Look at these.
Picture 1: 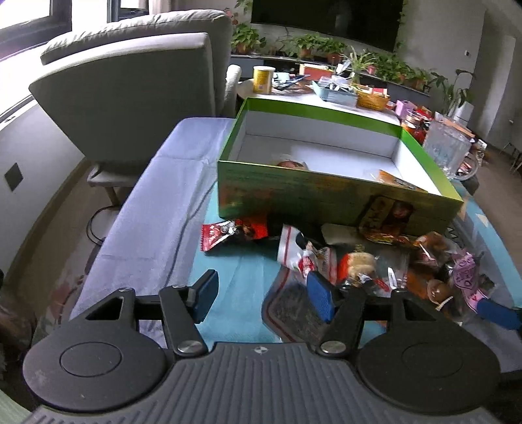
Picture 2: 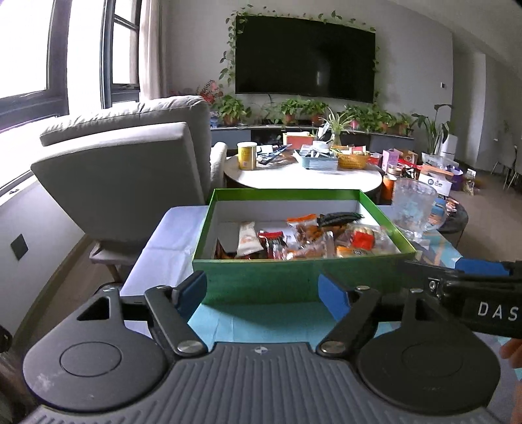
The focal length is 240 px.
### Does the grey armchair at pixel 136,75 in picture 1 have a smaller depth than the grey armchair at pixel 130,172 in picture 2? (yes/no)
yes

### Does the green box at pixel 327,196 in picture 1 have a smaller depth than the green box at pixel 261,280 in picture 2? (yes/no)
yes

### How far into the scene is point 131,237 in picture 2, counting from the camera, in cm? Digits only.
86.5

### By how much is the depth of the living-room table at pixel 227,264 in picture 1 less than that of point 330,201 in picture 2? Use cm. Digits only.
22.8

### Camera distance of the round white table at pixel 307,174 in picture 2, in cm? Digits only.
102.4

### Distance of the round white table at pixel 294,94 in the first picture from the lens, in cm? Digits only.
96.5

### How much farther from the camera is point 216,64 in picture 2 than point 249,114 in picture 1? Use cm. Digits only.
182.1

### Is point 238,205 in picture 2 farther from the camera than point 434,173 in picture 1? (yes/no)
yes

